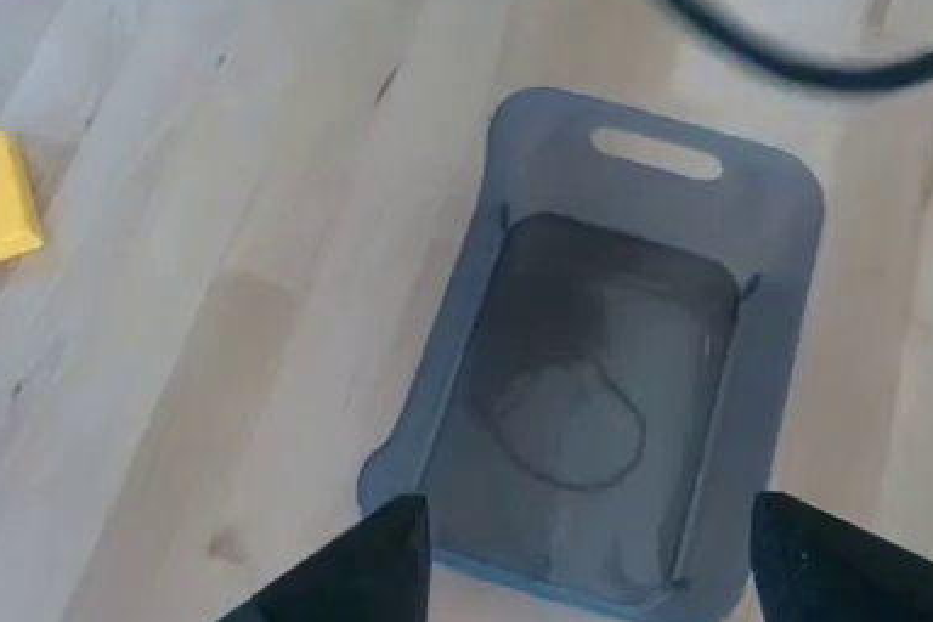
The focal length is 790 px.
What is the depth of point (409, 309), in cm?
38.2
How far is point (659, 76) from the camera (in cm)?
42.6
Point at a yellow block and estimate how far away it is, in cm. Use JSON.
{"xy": [3, 232], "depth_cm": 37.5}
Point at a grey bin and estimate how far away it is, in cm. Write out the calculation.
Location: (581, 443)
Edges: (440, 310), (783, 407)
Size in the image = sqrt((783 - 440)**2 + (407 - 310)**2) = 356 px
Actual size ~ 15.5 cm
Distance from the camera = focal length * actual size / size in the image = 790 * 15.5 / 356 = 34.4 cm
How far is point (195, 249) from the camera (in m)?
0.39
